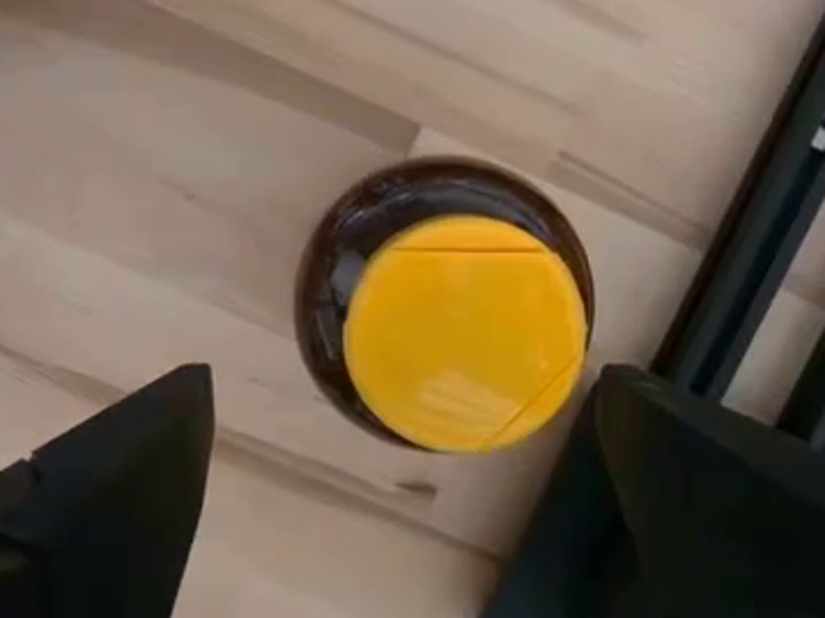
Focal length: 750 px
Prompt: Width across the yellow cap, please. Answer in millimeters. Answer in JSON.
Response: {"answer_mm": 47}

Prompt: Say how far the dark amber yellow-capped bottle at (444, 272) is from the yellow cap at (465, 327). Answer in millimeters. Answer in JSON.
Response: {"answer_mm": 11}

